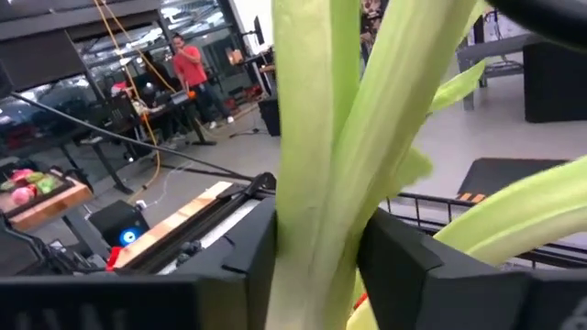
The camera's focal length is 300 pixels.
Check whether the distance from the camera to the spot at (400,108) is below 0.3ft. Answer: Yes
Depth of the spot at (419,56) from the viewer? Answer: 0.2ft
Let me know the depth of the spot at (439,122). Answer: 9.1ft
In terms of distance from the camera, does the spot at (82,154) exceed the spot at (125,213)? Answer: Yes
